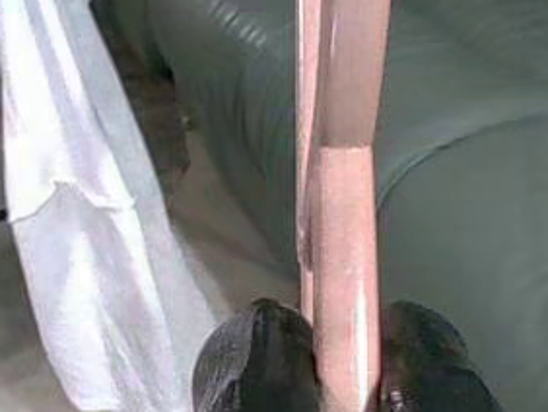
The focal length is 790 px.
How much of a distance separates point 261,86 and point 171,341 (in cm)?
29.1

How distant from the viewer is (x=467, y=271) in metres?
0.611

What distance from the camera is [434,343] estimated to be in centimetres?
7.8

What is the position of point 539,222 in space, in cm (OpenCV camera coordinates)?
(20.2, 1.3, 60.2)

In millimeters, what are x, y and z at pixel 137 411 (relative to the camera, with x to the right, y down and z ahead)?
(-136, 204, 765)

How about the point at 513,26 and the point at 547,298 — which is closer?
the point at 547,298

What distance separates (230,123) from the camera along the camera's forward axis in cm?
89.4

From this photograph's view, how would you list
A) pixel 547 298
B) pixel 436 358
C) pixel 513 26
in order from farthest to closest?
1. pixel 513 26
2. pixel 547 298
3. pixel 436 358

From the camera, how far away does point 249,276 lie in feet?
3.692

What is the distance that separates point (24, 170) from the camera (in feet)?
1.857

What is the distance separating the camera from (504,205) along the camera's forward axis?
0.620m

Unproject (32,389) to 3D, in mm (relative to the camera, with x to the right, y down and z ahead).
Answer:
(-323, 245, 1028)

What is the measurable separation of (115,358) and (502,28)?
1.693 feet

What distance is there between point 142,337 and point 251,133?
27.9cm

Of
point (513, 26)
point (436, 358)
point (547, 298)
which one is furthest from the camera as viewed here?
point (513, 26)

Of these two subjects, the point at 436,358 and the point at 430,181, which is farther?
the point at 430,181

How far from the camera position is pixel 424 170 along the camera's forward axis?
670mm

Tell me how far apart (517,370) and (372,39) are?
0.533m

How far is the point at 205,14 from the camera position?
35.07 inches

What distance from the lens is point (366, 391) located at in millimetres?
75

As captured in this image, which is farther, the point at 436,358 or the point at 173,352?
the point at 173,352

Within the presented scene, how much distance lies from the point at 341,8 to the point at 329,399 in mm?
39

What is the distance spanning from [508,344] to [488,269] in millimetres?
59
